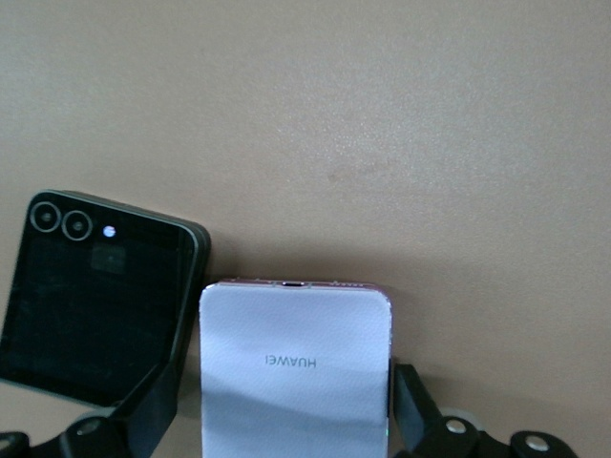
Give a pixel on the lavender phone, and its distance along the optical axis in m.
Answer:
(296,367), 0.138 m

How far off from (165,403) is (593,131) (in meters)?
0.194

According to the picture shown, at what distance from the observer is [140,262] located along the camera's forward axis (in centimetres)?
14.4

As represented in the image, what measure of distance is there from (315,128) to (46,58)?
117mm

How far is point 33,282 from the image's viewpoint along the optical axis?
0.147 metres

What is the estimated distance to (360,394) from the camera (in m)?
0.137

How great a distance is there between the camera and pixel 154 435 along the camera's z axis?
0.129 meters

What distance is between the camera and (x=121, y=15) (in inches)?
5.93

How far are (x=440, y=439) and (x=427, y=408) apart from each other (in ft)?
0.056

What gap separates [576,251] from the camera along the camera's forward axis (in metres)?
0.145

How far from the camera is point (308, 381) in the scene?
5.44 inches

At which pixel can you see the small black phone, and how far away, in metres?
[96, 296], 0.146 metres

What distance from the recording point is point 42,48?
0.154 meters

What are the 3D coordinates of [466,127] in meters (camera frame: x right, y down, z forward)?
(0.062, -0.041, 0.144)

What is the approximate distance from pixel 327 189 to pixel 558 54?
10.1 cm

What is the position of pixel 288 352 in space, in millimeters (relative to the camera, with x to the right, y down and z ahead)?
(-7, 44, 138)
